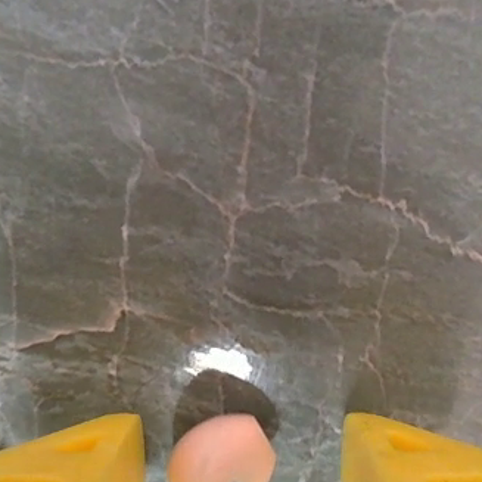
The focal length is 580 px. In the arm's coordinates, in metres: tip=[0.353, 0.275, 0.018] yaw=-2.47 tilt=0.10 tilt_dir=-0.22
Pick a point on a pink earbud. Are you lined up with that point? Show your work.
Pink earbud: at (223, 467)
Going straight down, the gripper lands at: (242, 438)
Gap right in the image ≈ -0.002 m
Gap up in the image ≈ 0.002 m
Image right, in the arm's axes = (cos(yaw), sin(yaw)) = (cos(-2.47), sin(-2.47)) = (-0.783, -0.622)
Image up, in the arm's axes = (-sin(yaw), cos(yaw)) = (0.622, -0.783)
Move = gap right × image right + gap up × image up = -0.002 × (-0.783, -0.622) + 0.002 × (0.622, -0.783) = (0.003, 0.000) m
Goal = tip + move = (0.353, 0.275) + (0.003, 0.000) = (0.356, 0.275) m
Length of the move = √(0.003² + 0.000²) = 0.003 m
Lined up (within 0.02 m)? 0.003 < 0.02, so yes
